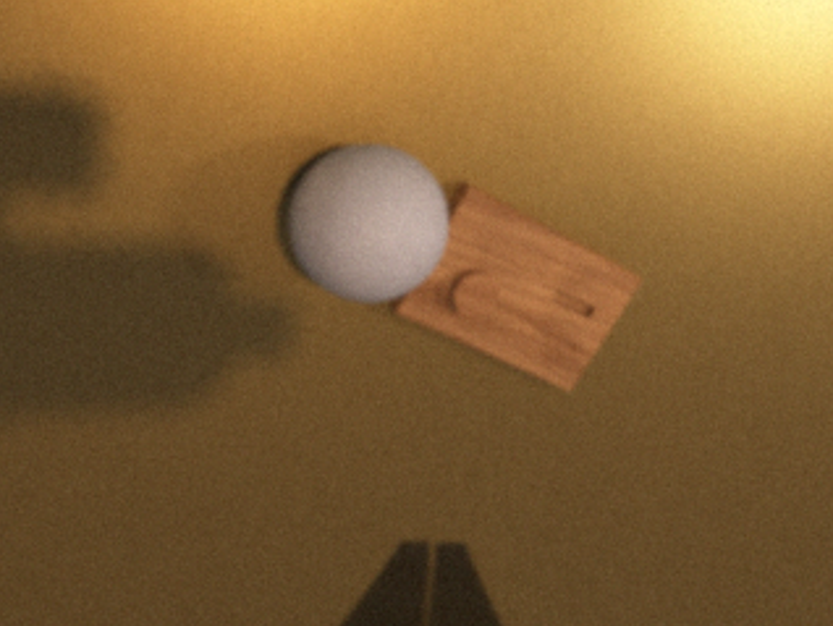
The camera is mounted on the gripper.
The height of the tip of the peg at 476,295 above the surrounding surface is 0.8 centimeters.
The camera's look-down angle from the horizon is 62°.
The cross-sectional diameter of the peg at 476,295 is 2.2 centimeters.
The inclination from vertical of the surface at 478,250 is 90°.
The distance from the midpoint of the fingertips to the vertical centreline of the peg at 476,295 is 10.5 centimeters.
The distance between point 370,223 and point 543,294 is 12.3 centimeters.
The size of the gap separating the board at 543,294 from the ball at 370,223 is 1.2 centimeters.
